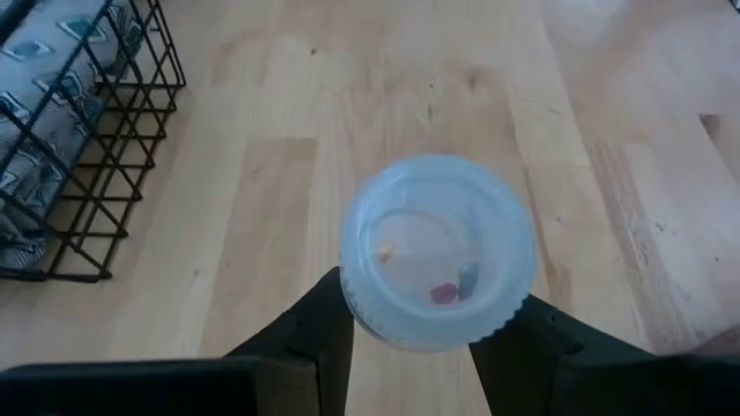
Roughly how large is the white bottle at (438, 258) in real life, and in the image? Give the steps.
Physical span ≈ 3.7 cm
Endpoints: (438, 155), (438, 350)
Span in pixels = 350 − 155 = 195 px
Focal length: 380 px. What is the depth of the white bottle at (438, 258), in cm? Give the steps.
Depth = focal length × physical span / span in pixels = 380 × 3.7 / 195 = 7.2 cm
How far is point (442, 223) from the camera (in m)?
0.07
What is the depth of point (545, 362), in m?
0.06
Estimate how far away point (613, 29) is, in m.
0.33
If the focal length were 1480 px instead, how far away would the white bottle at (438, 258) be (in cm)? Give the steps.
Depth = focal length × physical span / span in pixels = 1480 × 3.7 / 195 = 28.1 cm
